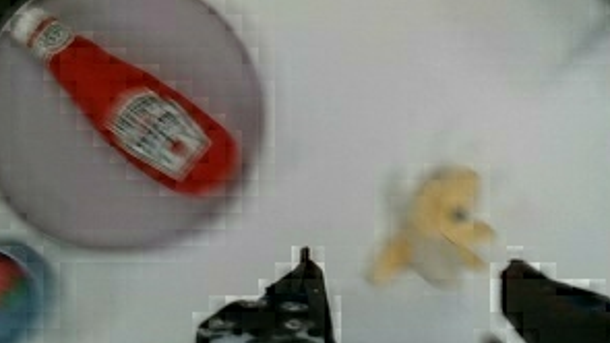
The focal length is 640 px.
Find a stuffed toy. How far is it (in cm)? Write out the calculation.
Pixel: (437, 226)
Endpoints: (430, 281), (433, 174)
Apparent size = √((433 − 430)² + (281 − 174)²) = 107 px
Actual size ≈ 9.6 cm
Distance = focal length × actual size ÷ apparent size = 640 × 9.6 ÷ 107 = 57.4 cm
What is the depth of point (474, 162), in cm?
56.8
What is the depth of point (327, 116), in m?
0.57
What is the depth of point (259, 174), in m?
0.57
